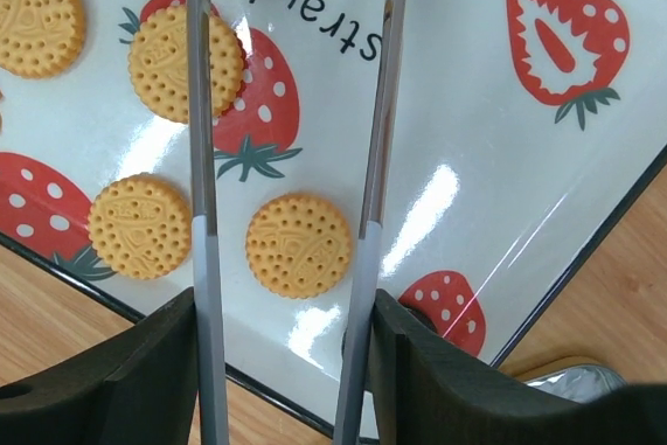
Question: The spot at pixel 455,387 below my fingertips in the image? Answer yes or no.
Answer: Yes.

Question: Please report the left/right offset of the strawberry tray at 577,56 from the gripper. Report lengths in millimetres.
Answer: Right by 118mm.

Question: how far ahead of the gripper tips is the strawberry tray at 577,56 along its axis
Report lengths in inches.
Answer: 4.3in.

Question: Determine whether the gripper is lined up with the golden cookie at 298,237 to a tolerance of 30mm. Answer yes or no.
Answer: No.

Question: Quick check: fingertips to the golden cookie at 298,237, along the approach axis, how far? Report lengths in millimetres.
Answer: 63mm.

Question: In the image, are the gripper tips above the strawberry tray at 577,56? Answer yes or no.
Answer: No.

